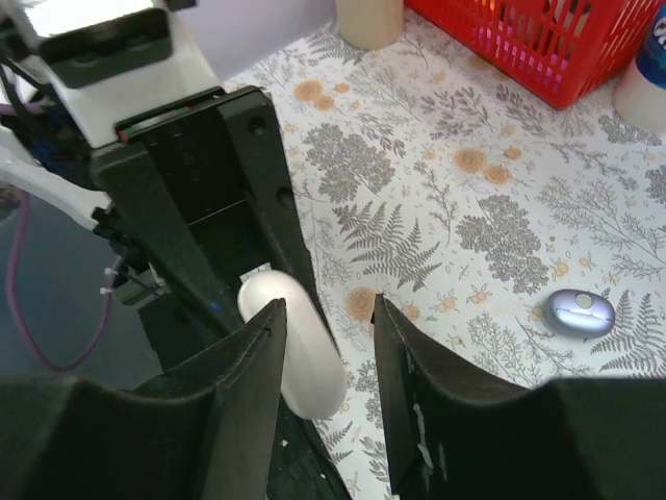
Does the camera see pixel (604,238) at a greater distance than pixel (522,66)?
no
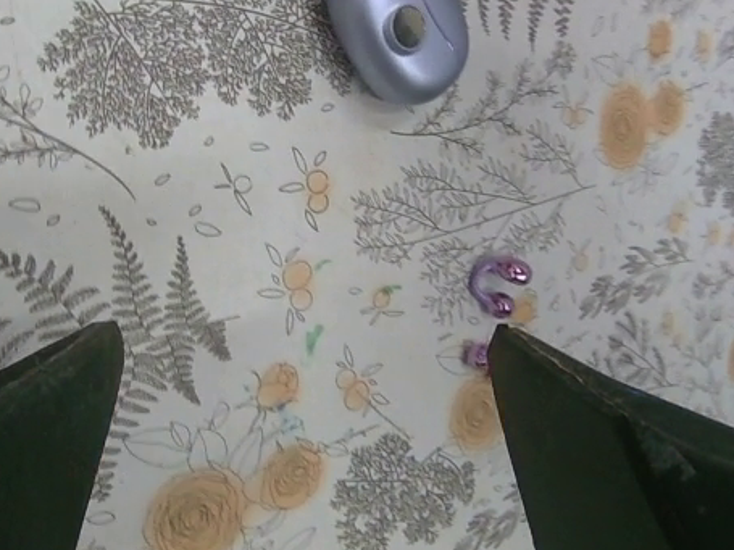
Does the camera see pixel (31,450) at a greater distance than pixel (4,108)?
no
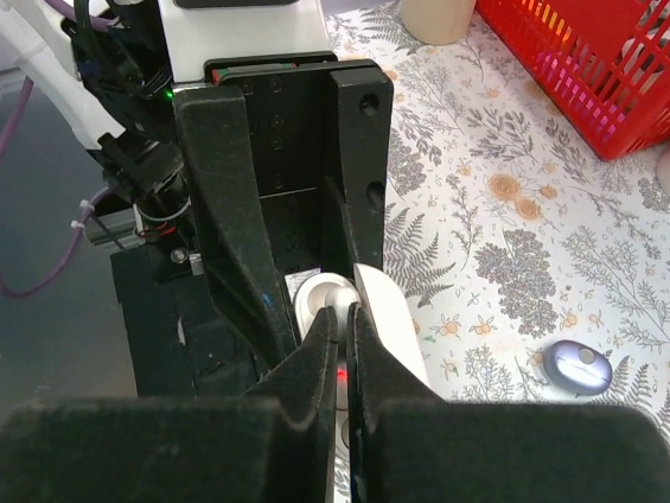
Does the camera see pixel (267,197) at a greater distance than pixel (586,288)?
no
